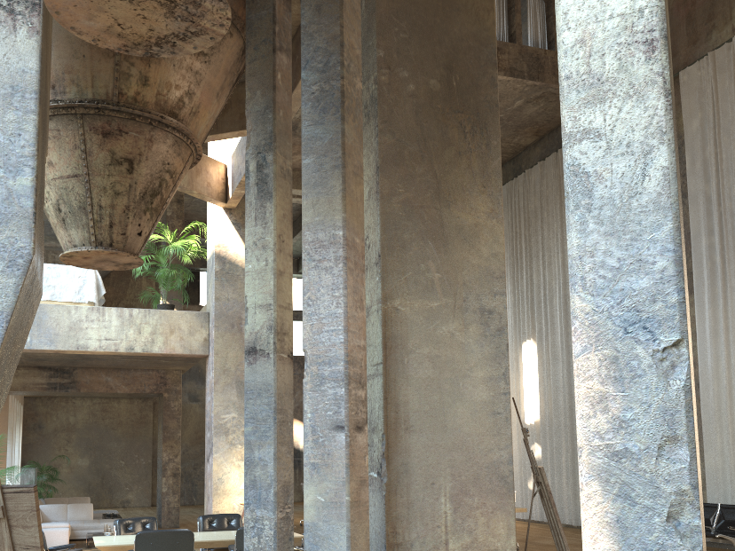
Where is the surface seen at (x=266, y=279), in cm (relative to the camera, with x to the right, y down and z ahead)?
(-88, 3, 682)

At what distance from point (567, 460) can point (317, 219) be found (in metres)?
13.8

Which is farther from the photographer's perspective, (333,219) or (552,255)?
(552,255)

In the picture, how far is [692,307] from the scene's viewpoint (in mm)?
14470

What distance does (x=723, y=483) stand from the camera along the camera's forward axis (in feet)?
43.2

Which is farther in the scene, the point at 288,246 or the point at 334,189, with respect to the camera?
the point at 288,246

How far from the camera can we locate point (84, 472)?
1028 inches

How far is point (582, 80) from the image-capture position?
2.55 m

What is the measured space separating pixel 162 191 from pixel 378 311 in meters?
3.20

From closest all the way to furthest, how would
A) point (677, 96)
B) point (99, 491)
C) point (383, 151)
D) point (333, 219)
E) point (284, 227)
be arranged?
point (333, 219)
point (383, 151)
point (284, 227)
point (677, 96)
point (99, 491)

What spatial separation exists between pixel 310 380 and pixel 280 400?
1.75 m

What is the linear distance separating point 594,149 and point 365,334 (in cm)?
290

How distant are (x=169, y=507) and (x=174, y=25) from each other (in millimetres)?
16431

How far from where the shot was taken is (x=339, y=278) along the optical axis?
5028 mm

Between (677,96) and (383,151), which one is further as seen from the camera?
(677,96)

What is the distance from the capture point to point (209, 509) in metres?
11.9

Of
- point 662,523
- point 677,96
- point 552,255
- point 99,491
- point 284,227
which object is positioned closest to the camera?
point 662,523

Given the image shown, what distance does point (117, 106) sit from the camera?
737 centimetres

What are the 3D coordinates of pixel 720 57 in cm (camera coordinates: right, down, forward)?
(615, -377, 1427)

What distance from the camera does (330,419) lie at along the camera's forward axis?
15.9ft

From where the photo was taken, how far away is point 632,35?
2.52 meters

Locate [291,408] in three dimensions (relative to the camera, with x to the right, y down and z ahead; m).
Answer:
(-0.67, 1.17, 6.77)

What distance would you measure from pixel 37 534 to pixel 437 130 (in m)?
4.51
